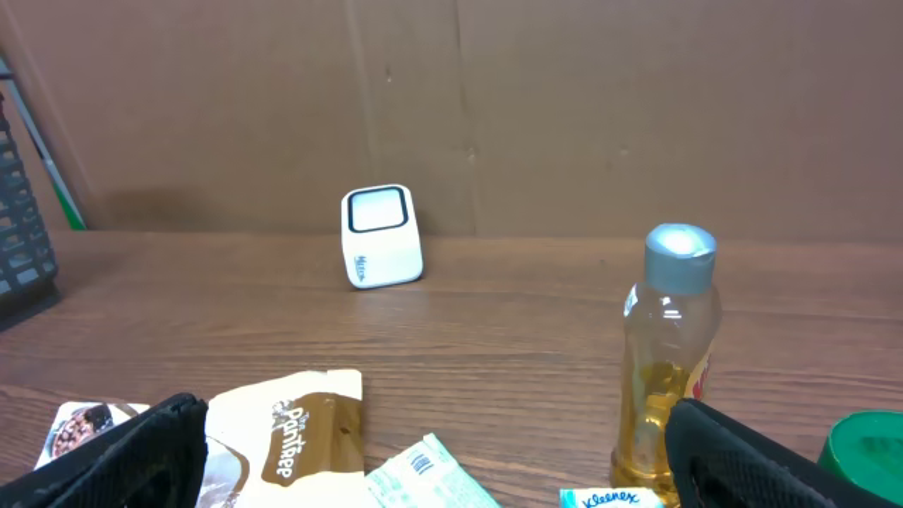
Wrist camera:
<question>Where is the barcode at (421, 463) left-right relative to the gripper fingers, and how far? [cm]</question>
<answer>left 1.7 centimeters</answer>
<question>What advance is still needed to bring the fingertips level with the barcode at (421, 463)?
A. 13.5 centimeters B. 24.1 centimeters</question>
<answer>A</answer>
